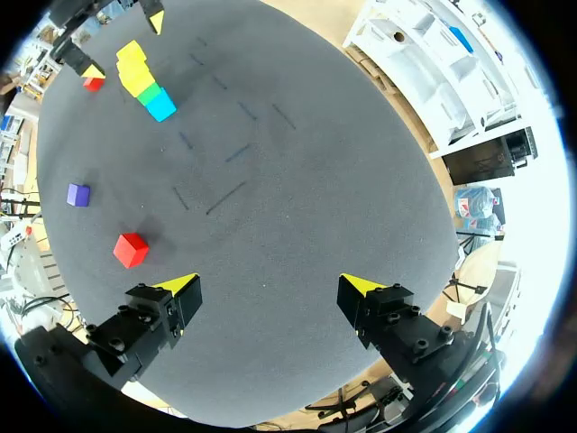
Q: What's the as-the-crow-flies distance from point [320, 286] to point [303, 370] in inches?
A: Roughly 6.0 inches.
Q: At what distance from the camera does point [303, 370] appear in inches?
A: Roughly 8.4 inches.
Q: Estimate depth: point [389, 266]. Report lengths in inches.
A: Roughly 9.0 inches.
Q: So which is further, point [389, 104] or point [158, 211]?
A: Point [389, 104].
